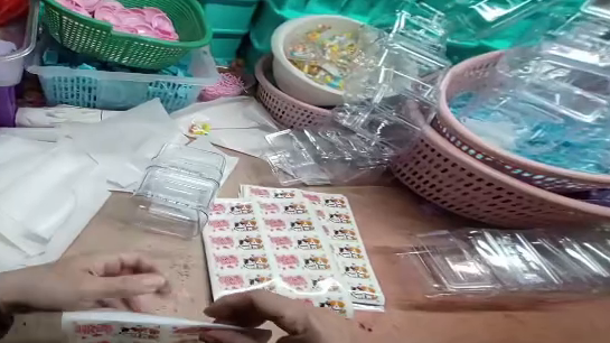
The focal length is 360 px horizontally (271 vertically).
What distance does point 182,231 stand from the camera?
445 mm

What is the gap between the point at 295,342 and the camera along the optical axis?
239 millimetres

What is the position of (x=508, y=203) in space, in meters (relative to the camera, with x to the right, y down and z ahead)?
(0.227, 0.056, 0.616)

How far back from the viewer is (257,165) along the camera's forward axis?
1.956ft

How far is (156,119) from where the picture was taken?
525mm

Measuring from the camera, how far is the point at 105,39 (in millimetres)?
420

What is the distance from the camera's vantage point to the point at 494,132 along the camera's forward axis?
2.103ft

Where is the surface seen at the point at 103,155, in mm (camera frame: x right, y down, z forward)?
(-273, -33, 464)

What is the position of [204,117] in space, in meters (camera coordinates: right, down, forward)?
(-0.155, -0.121, 0.601)

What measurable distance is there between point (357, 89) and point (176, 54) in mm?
261

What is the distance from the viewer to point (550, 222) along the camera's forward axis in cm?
64.0

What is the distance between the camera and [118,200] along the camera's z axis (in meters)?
0.424

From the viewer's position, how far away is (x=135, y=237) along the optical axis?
15.99 inches
